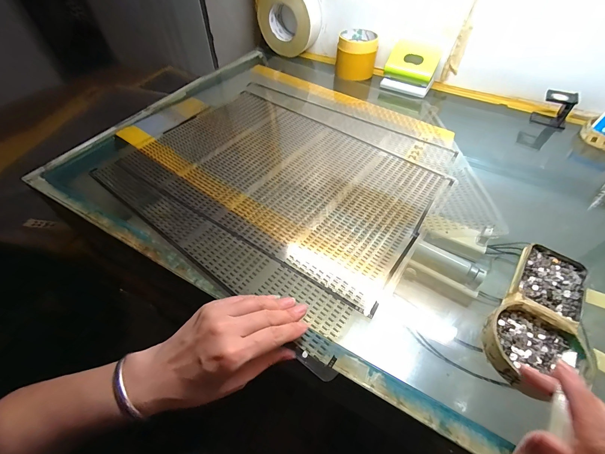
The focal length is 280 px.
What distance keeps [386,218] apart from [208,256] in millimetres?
234

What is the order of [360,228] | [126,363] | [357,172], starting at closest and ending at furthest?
1. [126,363]
2. [360,228]
3. [357,172]

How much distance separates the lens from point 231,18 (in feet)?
2.947

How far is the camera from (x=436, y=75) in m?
0.620

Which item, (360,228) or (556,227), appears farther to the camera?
(556,227)

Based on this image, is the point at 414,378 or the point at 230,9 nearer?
the point at 414,378

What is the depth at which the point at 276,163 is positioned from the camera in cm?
44.7

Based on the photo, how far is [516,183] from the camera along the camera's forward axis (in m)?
0.689

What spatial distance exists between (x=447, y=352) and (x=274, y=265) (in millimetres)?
303

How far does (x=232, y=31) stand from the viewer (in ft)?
3.059

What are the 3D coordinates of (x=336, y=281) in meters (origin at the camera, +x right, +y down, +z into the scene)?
(0.038, 0.061, 0.315)

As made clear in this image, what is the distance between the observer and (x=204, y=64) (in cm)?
112.6

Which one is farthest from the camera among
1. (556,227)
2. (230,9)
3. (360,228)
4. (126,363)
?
(230,9)

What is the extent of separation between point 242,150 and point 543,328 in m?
0.455

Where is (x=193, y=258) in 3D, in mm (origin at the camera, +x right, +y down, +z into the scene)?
(-131, 39, 337)

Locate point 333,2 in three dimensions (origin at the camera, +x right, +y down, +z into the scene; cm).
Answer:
(7.0, -50.9, 63.3)

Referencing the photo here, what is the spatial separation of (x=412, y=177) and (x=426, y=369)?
0.978 feet

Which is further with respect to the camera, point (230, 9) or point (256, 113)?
point (230, 9)

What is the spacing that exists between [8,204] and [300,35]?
82.7 centimetres

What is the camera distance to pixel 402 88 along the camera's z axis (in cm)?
60.7

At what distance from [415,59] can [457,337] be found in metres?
0.537

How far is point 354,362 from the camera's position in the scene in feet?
0.882

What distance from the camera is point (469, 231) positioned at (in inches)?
14.31
